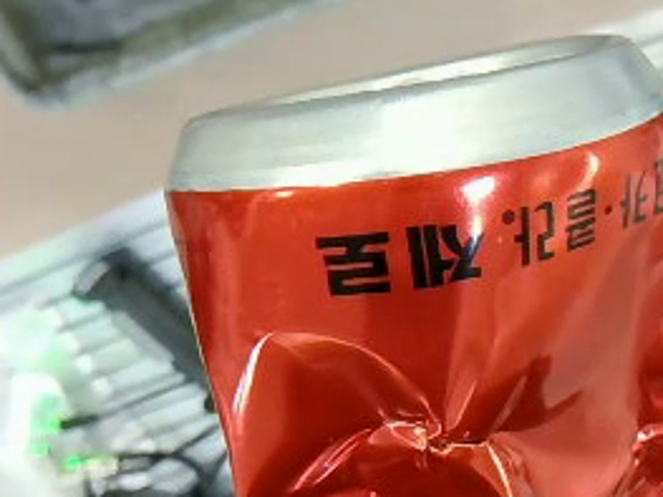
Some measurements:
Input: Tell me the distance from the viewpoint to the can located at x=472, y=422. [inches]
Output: Somewhere near 3.7 in.
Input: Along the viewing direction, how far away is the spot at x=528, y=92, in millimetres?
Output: Maybe 92 mm.
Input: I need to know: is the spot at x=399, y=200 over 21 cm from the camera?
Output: no
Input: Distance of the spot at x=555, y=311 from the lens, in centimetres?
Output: Somewhere near 9.2 cm.
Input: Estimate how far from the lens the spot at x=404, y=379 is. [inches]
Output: Approximately 3.7 in.
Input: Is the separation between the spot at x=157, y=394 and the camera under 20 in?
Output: no
